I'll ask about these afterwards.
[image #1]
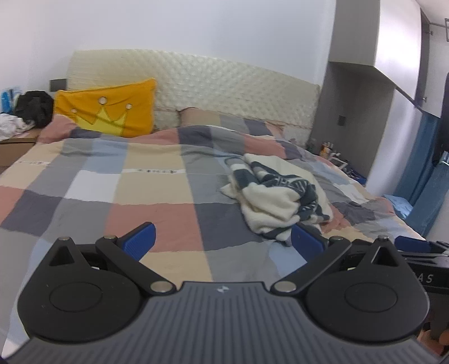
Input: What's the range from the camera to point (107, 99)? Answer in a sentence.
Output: The distance between the camera and point (107, 99) comes out to 0.999 metres.
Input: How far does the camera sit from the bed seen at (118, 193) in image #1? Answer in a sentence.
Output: The distance between the camera and the bed seen at (118, 193) in image #1 comes out to 0.591 metres.
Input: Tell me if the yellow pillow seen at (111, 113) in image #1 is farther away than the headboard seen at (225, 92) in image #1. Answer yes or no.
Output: No.
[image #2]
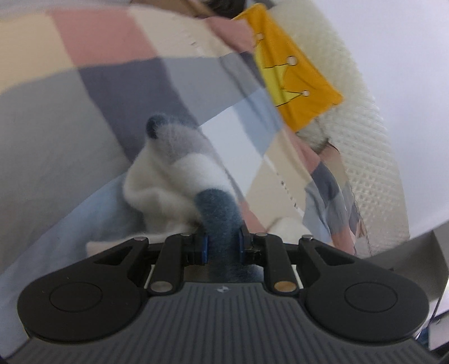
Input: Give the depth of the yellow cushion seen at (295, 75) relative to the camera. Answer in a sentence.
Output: Looking through the camera, the yellow cushion seen at (295, 75) is about 0.863 metres away.
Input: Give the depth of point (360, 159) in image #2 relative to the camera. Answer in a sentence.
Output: The camera is separated from point (360, 159) in image #2 by 1.055 metres.
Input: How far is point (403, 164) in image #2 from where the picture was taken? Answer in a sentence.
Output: The camera depth at point (403, 164) in image #2 is 1.022 metres.
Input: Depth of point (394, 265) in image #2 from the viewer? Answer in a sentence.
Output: Point (394, 265) in image #2 lies at roughly 1.280 metres from the camera.
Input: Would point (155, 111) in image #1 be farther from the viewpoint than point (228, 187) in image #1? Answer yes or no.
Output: Yes.
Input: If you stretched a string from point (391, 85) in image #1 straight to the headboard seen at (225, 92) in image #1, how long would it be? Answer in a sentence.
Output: Between point (391, 85) in image #1 and the headboard seen at (225, 92) in image #1, the distance is 1.337 metres.
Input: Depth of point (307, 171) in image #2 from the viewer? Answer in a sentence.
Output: The depth of point (307, 171) in image #2 is 0.861 metres.
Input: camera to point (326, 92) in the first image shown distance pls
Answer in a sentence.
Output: The camera is separated from point (326, 92) in the first image shown by 1.504 metres.
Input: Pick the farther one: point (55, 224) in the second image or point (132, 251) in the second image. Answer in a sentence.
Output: Of point (55, 224) in the second image and point (132, 251) in the second image, the camera is farther from point (55, 224) in the second image.
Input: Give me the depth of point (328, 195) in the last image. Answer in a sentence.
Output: The depth of point (328, 195) in the last image is 0.883 metres.
